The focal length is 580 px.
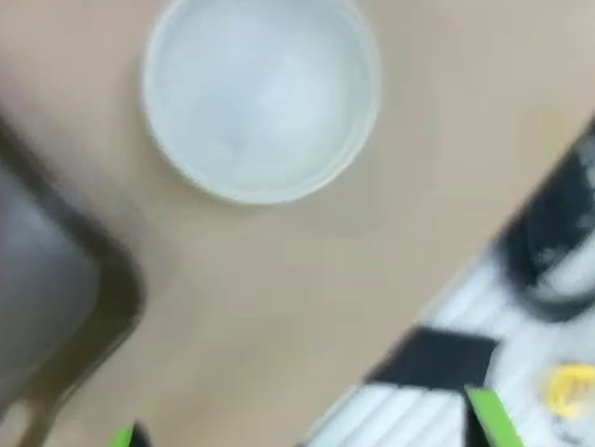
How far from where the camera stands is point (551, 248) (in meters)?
0.54

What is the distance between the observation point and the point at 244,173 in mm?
276

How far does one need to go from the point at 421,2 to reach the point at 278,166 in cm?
12.7

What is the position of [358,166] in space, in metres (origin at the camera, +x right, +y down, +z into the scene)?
(0.033, -0.030, 0.308)

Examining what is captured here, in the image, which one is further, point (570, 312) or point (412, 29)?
point (570, 312)

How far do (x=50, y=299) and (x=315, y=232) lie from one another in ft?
0.46

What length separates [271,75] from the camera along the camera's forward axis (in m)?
0.28

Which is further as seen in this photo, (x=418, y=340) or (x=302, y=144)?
(x=418, y=340)

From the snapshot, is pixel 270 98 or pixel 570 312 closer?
pixel 270 98

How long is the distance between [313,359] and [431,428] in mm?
307

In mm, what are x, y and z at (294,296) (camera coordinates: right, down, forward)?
(-2, 39, 310)

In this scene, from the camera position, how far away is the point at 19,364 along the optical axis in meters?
0.27

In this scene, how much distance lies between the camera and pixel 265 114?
0.28 metres

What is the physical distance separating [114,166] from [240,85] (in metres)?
0.07

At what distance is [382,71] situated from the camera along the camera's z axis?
0.30 metres

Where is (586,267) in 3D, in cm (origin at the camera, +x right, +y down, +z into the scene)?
(31.7, 5.0, 58.1)

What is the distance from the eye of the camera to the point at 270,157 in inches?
11.13

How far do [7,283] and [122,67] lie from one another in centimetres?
12.0

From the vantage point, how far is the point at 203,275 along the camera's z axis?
292 mm

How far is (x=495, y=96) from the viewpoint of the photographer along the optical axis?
0.33 meters

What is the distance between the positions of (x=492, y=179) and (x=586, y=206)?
11.24 inches
